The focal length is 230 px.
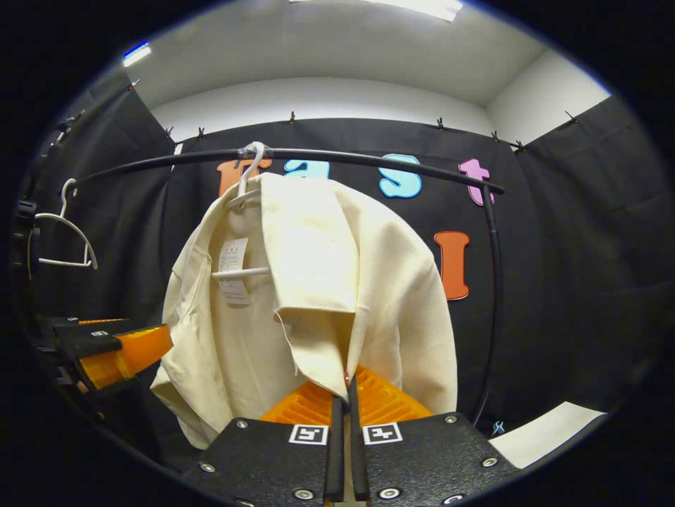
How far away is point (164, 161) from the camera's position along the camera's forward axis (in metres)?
0.23

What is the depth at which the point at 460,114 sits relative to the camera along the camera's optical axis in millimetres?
1524

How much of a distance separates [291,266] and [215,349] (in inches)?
7.22

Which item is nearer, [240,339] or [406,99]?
[240,339]

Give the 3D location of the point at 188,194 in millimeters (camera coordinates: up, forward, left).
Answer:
(339, 916, 750)

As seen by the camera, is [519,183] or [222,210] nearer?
[222,210]

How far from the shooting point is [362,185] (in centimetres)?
93.3

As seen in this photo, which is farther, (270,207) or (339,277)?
(270,207)

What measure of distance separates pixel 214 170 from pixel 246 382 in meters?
1.12

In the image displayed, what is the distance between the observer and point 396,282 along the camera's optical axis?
14.0 cm

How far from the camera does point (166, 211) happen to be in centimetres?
87.1

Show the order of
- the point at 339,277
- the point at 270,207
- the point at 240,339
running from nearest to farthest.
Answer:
the point at 339,277 → the point at 270,207 → the point at 240,339

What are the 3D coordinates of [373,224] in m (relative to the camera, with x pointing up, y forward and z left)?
(0.022, 0.150, -0.024)

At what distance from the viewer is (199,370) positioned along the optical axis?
18.0 centimetres

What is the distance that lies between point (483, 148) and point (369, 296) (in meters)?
1.40

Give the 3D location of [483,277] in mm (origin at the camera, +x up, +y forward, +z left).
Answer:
(-120, 857, -656)

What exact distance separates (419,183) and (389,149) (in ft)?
0.82

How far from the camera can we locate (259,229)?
0.797 ft

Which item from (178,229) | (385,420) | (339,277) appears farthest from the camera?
(178,229)

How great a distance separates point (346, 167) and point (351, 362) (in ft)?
3.22

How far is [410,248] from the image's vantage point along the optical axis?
146 mm

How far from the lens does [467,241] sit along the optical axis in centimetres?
88.3

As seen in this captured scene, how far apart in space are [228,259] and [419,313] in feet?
0.70
